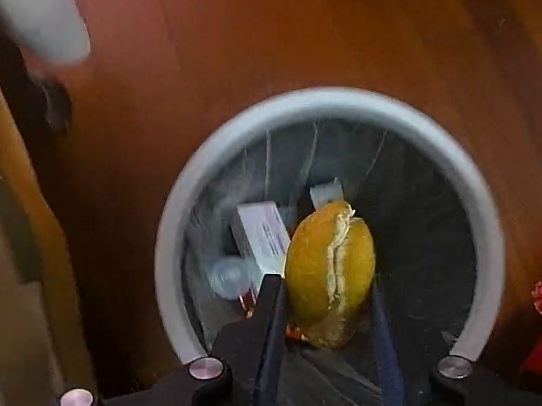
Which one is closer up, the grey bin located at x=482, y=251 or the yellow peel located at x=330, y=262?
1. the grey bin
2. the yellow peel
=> 2. the yellow peel
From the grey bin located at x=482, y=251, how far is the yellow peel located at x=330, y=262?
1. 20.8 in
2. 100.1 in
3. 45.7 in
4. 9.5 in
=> 4. 9.5 in
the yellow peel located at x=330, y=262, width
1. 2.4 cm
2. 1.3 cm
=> 1. 2.4 cm
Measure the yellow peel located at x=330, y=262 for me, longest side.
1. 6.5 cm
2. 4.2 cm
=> 2. 4.2 cm
